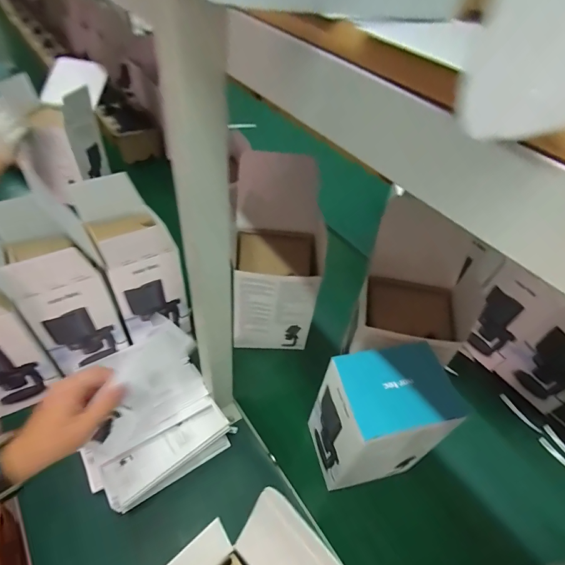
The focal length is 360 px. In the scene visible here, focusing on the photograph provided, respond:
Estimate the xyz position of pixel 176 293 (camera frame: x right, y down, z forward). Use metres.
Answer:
(-0.194, 0.020, 0.664)

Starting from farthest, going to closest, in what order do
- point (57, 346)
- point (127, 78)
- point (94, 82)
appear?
1. point (127, 78)
2. point (94, 82)
3. point (57, 346)

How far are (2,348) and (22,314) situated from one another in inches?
2.26

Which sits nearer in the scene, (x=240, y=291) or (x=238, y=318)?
(x=240, y=291)

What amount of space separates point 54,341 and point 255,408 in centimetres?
49.2

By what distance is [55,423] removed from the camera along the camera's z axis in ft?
1.30

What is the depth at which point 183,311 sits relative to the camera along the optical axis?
2.354 feet

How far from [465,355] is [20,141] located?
42.44 inches

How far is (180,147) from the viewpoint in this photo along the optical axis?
34.4 cm

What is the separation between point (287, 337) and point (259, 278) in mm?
190

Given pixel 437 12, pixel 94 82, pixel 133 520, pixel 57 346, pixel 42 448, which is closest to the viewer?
pixel 42 448

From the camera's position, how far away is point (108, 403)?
17.02 inches

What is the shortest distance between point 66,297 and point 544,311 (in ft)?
2.56

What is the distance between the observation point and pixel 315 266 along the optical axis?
62.4 cm

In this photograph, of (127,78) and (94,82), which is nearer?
(94,82)

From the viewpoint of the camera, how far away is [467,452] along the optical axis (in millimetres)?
695

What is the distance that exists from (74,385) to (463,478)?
68.4 cm

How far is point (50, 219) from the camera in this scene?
562 millimetres

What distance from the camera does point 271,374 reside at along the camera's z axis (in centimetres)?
89.9

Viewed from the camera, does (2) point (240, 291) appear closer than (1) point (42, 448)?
No

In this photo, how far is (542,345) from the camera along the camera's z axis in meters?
0.66

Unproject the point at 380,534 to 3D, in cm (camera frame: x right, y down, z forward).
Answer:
(18.5, 47.3, 67.9)

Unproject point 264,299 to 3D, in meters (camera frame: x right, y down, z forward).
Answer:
(-0.031, 0.030, 0.641)
